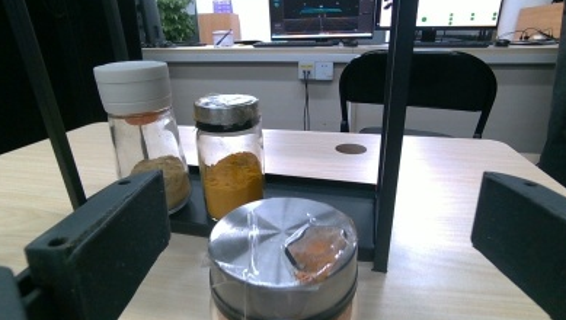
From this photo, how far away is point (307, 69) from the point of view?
1641mm

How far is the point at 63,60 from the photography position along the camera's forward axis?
1470mm

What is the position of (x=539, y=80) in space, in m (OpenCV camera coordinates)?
(1.159, -0.359, 1.402)

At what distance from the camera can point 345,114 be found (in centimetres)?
115.4

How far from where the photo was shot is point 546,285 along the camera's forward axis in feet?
0.234

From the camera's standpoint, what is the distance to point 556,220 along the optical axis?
6.8cm

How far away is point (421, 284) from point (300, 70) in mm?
1515

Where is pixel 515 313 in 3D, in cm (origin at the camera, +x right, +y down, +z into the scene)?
(16.2, 10.7, 21.5)

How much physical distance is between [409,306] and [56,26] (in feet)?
5.771

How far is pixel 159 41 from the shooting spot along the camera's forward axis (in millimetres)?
2077

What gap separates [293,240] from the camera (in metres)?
0.134

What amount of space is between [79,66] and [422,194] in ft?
5.238

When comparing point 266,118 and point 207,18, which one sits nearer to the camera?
point 266,118

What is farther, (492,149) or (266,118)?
(266,118)

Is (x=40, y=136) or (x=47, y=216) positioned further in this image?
(x=40, y=136)

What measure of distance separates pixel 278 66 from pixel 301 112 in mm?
276

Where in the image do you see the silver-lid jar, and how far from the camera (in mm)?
[284, 271], 118 mm

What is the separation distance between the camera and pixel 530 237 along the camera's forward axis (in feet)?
0.245
